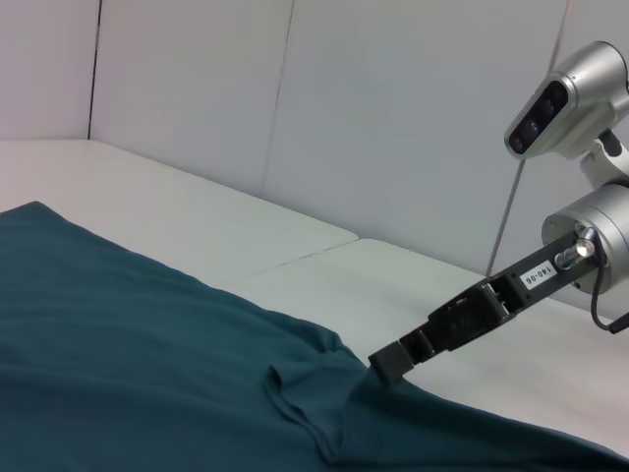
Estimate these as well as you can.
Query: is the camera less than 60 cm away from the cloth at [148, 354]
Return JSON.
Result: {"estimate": true}
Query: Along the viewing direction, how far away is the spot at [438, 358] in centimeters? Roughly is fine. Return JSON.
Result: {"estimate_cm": 54}
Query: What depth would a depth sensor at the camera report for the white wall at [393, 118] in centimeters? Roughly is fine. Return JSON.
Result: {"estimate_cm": 85}
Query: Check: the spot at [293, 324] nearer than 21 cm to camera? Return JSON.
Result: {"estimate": false}
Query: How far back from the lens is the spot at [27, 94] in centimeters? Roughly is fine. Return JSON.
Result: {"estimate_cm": 100}
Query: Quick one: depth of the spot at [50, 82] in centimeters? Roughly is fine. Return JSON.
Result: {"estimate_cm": 103}
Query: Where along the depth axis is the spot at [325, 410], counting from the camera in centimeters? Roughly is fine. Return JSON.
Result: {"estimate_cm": 40}
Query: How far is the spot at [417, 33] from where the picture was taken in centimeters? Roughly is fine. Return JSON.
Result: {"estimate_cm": 81}
